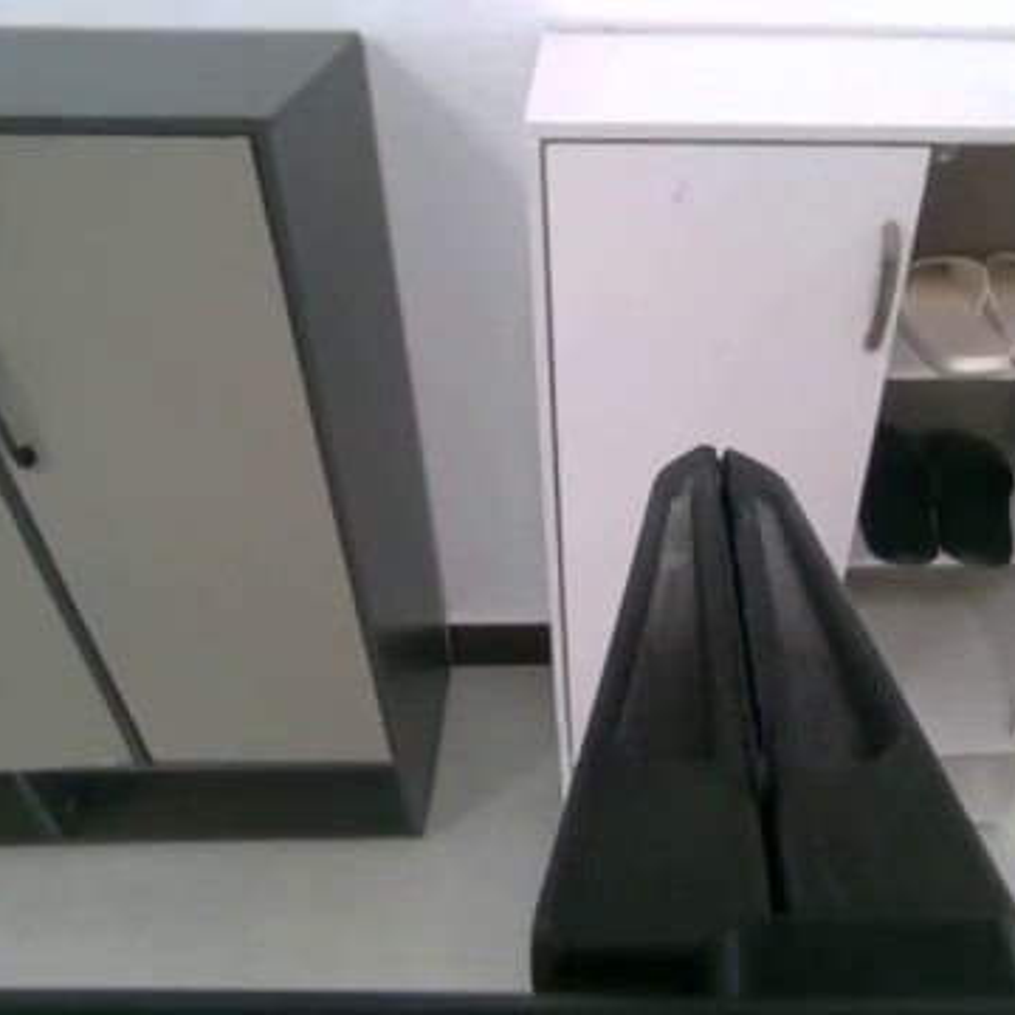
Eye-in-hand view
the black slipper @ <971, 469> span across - 72 mm
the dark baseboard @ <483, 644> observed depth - 1165 mm
